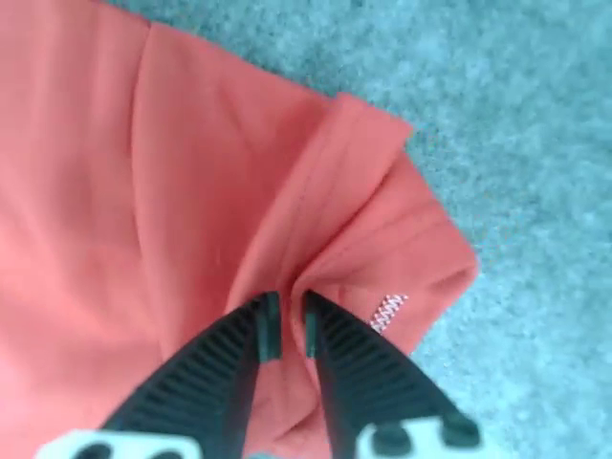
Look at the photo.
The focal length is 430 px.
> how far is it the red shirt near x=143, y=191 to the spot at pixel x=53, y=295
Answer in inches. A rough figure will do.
2 in
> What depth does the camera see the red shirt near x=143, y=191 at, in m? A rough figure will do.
0.12 m
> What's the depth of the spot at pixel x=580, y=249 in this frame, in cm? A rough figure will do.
12 cm
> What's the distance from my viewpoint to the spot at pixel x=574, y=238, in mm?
124 mm
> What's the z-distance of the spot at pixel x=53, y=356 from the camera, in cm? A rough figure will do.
14 cm
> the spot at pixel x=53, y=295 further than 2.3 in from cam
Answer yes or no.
yes
